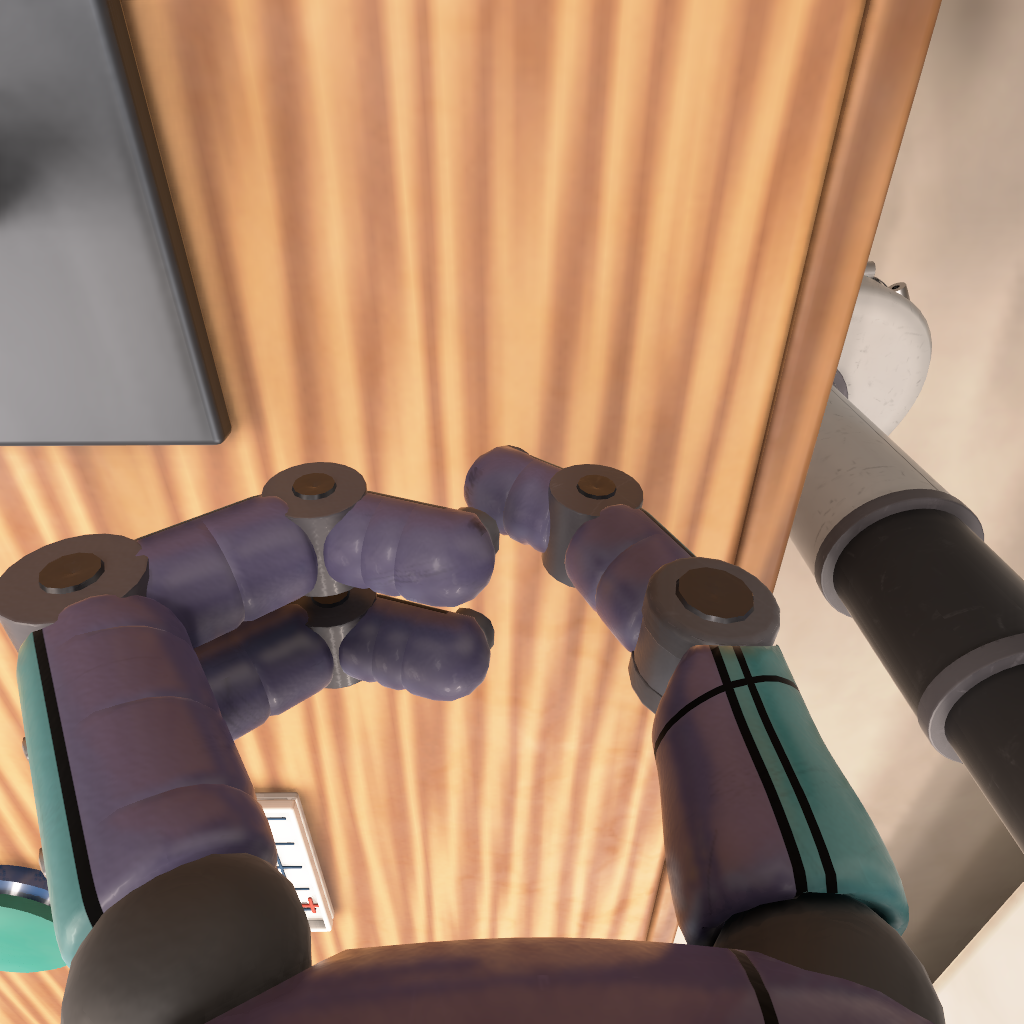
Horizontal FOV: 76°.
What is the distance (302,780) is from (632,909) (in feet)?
0.942

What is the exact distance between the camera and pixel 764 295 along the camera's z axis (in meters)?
0.255

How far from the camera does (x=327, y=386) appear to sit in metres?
0.274

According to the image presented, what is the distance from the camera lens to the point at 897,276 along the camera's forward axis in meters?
1.079

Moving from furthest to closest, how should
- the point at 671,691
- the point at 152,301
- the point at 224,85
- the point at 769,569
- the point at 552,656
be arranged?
the point at 552,656, the point at 769,569, the point at 152,301, the point at 224,85, the point at 671,691

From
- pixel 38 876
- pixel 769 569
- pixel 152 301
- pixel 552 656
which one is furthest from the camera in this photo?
pixel 38 876

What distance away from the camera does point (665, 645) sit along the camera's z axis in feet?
0.214

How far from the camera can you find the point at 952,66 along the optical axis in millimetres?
921

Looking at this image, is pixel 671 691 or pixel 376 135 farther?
pixel 376 135

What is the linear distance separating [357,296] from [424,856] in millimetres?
398

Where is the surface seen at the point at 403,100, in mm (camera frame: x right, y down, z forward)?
(-36, -137, 218)

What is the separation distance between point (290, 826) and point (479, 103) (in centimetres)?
43.5

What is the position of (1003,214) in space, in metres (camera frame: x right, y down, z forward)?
(0.773, -0.468, 1.028)

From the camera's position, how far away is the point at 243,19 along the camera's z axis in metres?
0.206

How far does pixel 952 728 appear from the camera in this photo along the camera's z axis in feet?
1.602

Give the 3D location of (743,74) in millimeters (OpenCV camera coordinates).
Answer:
(76, -144, 215)

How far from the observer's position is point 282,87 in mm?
216

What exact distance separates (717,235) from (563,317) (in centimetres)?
6.4

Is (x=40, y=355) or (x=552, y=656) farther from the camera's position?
(x=552, y=656)

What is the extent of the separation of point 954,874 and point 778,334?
102.32 inches

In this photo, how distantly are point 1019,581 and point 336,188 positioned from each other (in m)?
0.579

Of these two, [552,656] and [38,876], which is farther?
[38,876]

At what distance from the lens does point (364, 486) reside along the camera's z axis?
0.069 metres
